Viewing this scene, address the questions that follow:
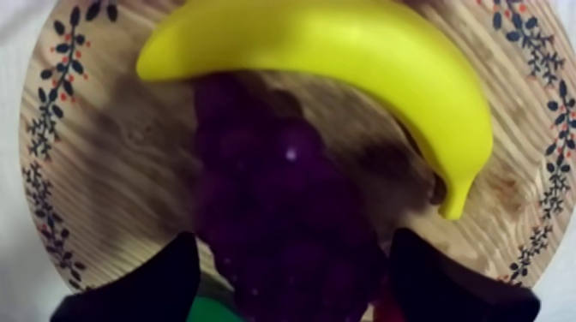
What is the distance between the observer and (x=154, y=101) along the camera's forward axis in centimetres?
13.7

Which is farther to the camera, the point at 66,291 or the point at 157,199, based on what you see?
the point at 66,291

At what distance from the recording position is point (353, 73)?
9.8cm

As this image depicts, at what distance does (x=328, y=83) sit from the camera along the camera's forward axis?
0.134 meters

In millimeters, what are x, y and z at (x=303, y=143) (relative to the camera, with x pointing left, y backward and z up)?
(-5, -103, 6)

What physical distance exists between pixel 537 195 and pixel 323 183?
0.134 metres

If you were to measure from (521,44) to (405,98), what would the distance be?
0.077 metres

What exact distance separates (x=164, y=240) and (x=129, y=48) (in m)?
0.100

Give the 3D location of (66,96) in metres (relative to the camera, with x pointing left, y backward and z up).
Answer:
(0.106, -0.130, 0.032)

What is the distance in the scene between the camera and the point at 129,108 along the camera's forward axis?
13.7 centimetres

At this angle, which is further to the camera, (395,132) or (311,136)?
(395,132)

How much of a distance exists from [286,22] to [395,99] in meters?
0.042

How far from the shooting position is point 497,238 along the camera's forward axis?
0.160 m

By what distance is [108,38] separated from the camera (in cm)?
12.1

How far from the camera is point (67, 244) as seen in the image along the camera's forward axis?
16.4 cm

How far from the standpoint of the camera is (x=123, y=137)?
14.3cm
